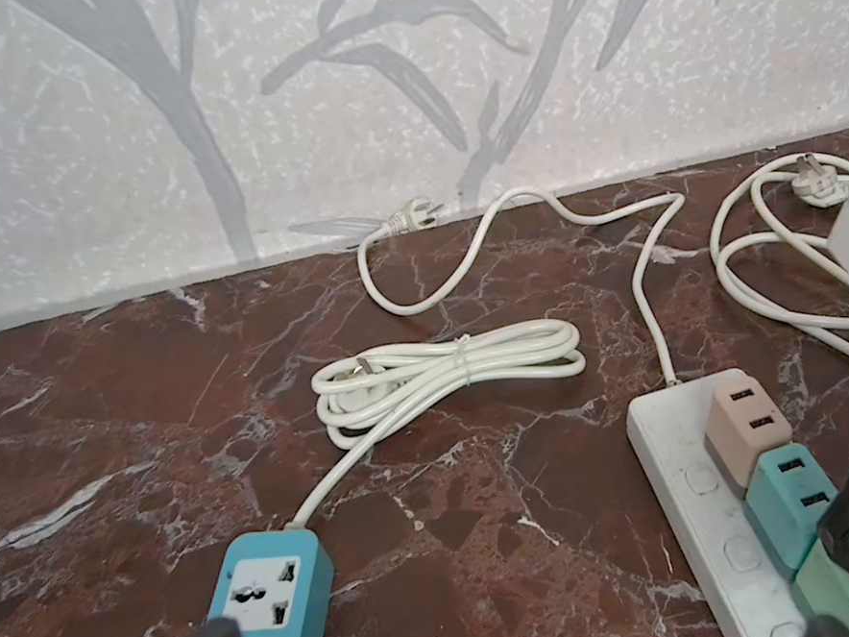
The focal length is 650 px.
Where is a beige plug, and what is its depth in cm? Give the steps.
Pixel: (746, 428)
Opposite edges: (711, 453), (775, 406)
Size in the image = √((775 - 711)² + (453 - 406)²) = 79 px
True size ≈ 4.2 cm
Distance = focal length · true size / size in the image = 650 · 4.2 / 79 = 34.6 cm
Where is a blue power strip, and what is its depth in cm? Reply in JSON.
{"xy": [278, 568], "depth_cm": 33.4}
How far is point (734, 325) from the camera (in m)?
0.472
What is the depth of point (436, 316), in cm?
49.8
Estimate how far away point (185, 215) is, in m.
0.548
